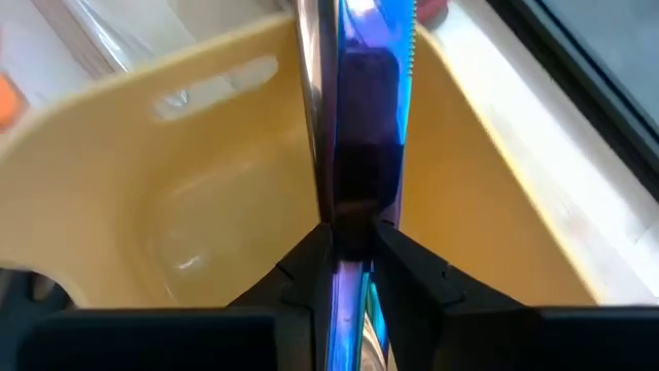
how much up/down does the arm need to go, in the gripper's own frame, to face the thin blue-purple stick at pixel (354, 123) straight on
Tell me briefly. Estimate: 3.9 centimetres up.
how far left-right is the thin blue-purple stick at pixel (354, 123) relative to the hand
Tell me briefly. Looks like 0.3 centimetres to the left.
